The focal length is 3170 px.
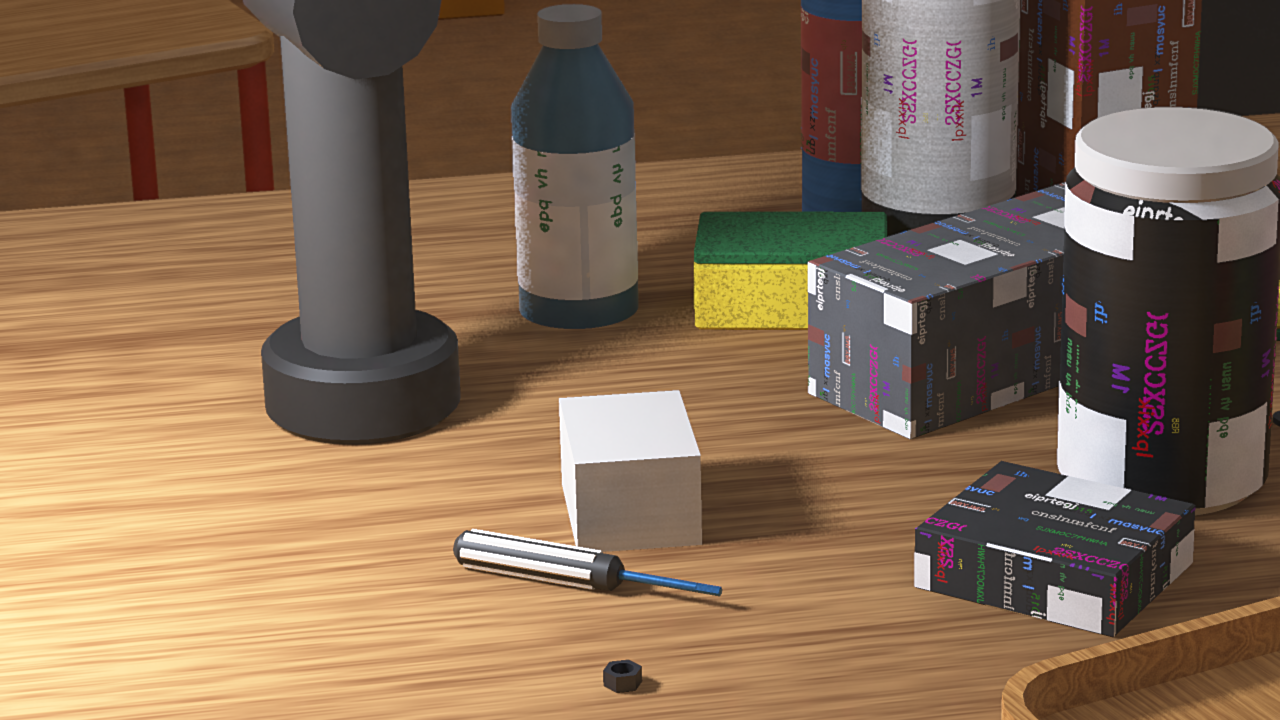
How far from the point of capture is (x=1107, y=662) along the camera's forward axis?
1150 millimetres

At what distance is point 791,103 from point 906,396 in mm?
2978

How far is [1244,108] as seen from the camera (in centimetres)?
393.5

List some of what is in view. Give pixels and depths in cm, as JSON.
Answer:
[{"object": "bottle", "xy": [574, 179], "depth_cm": 148.5}, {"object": "jar", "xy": [1170, 305], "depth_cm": 126.4}]

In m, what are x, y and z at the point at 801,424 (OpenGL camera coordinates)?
(0.072, -0.029, -1.402)

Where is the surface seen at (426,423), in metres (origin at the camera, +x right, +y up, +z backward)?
(-0.094, -0.028, -1.398)

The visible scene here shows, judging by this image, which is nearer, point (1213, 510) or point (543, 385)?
point (1213, 510)

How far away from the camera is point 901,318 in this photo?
53.80 inches

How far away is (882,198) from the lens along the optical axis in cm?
154.6

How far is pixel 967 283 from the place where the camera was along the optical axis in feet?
4.52

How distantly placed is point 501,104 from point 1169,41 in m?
2.85

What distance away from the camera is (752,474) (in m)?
1.35

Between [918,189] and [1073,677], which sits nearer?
[1073,677]

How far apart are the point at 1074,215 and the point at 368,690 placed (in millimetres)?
347

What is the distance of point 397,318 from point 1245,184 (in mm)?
378

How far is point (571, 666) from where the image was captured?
47.07 inches

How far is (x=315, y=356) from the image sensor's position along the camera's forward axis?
4.581 feet

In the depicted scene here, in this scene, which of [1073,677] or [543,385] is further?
[543,385]
